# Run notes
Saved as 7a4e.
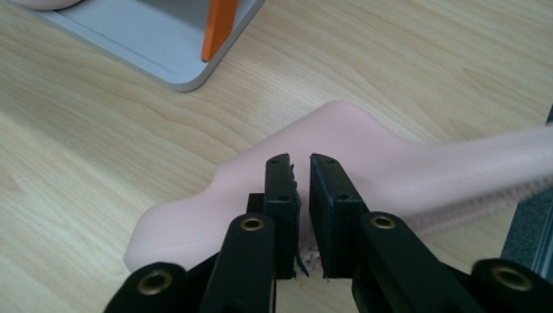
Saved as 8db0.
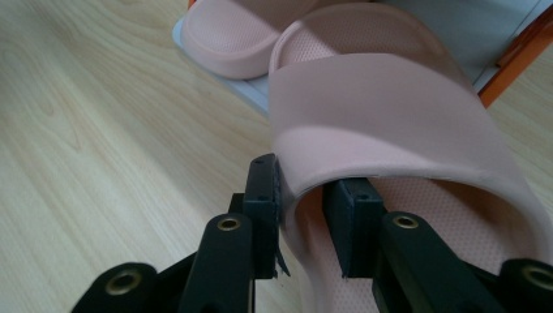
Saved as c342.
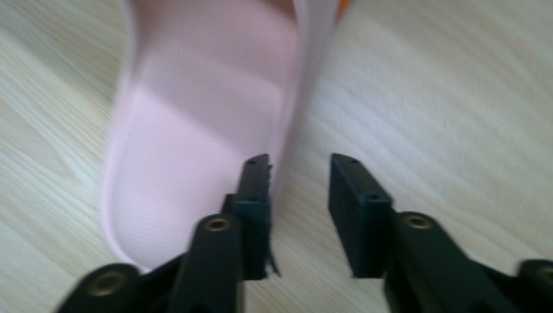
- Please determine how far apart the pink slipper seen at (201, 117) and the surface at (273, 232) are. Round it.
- 0.08m
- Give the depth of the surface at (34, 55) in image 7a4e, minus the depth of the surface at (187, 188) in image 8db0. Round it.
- 0.04m
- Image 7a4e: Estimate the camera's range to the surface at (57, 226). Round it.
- 0.21m
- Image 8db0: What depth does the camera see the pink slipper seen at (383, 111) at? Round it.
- 0.10m
